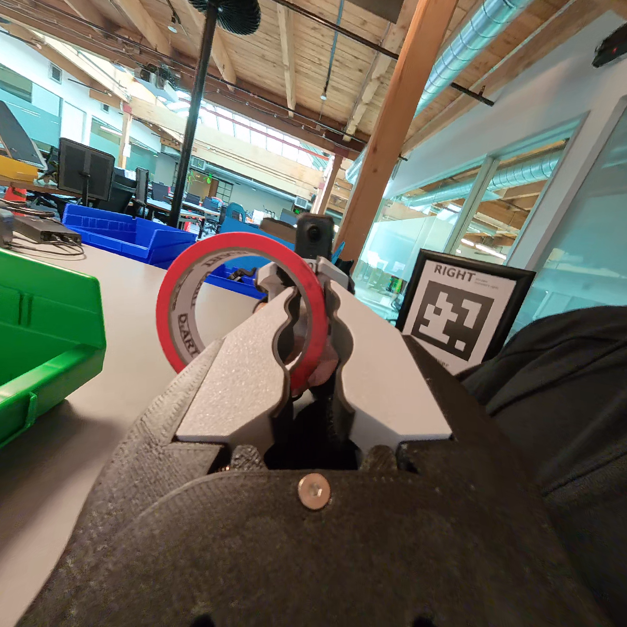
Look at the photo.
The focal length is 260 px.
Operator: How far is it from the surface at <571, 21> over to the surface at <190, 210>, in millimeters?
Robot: 5184 mm
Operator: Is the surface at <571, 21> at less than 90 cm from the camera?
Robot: no
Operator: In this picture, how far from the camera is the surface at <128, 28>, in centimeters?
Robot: 431.8 cm
